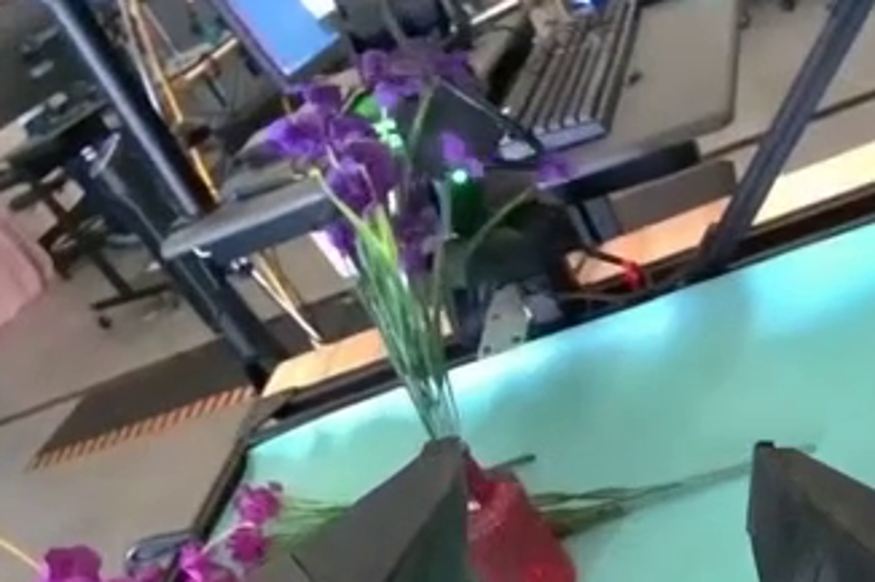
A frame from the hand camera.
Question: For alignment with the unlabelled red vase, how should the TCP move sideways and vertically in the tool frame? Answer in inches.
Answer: 1 to the left, 10 down

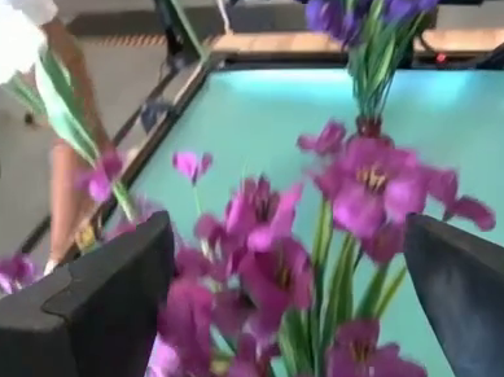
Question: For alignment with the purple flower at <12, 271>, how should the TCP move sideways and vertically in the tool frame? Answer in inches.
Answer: 6 to the left, 3 down

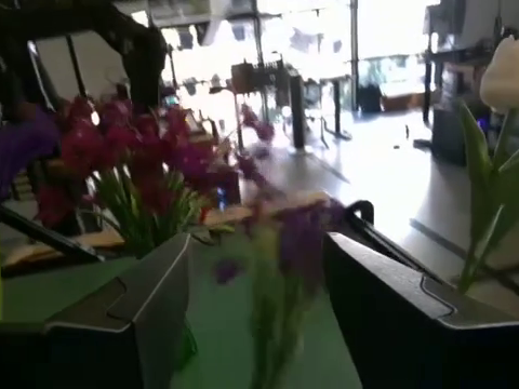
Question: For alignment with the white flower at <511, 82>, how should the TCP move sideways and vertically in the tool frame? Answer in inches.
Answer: 6 to the right, 2 up

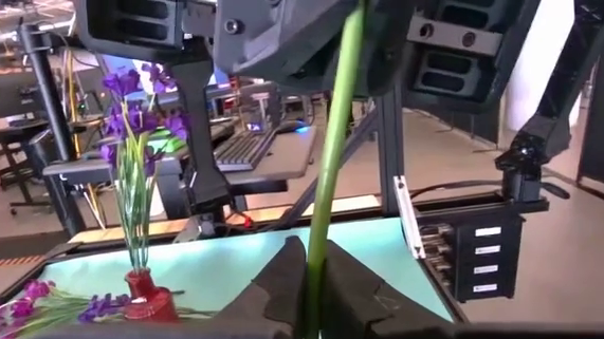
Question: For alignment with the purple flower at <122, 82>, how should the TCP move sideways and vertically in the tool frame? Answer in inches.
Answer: 6 to the left, 2 up

